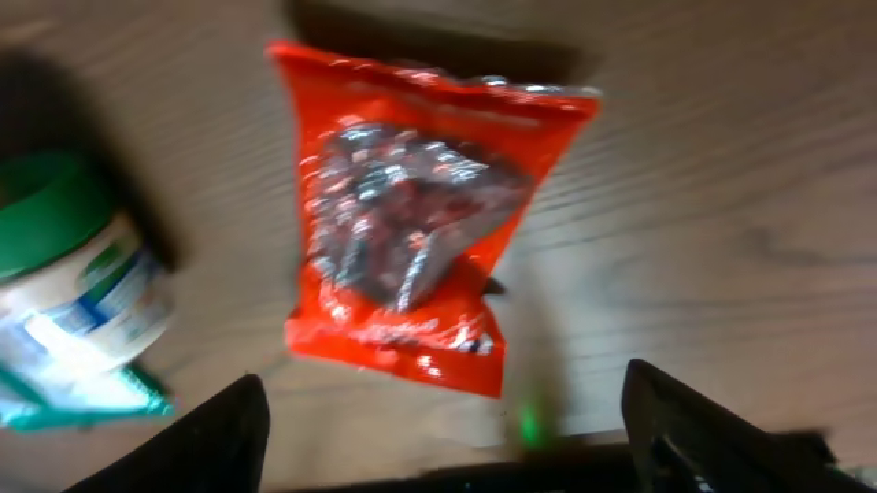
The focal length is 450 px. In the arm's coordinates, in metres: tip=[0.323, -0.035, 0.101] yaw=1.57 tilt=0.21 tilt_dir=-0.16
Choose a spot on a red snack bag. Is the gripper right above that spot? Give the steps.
Red snack bag: pixel (430, 149)
Where the gripper would land: (443, 203)
Error right in the picture ≈ -0.004 m
Error up in the picture ≈ 0.019 m
Picture right, in the arm's axes = (cos(yaw), sin(yaw)) = (cos(1.57), sin(1.57)) = (0.001, 1.000)
Picture up, in the arm's axes = (-sin(yaw), cos(yaw)) = (-1.000, 0.001)
Move = error right × picture right + error up × picture up = -0.004 × (0.001, 1.000) + 0.019 × (-1.000, 0.001) = (-0.019, -0.004) m
Target = tip + move = (0.323, -0.035) + (-0.019, -0.004) = (0.304, -0.039) m
Distance to move = √((-0.019)² + (-0.004)²) = 0.019 m
Lined up (within 0.02 m)? 0.019 < 0.02, so yes
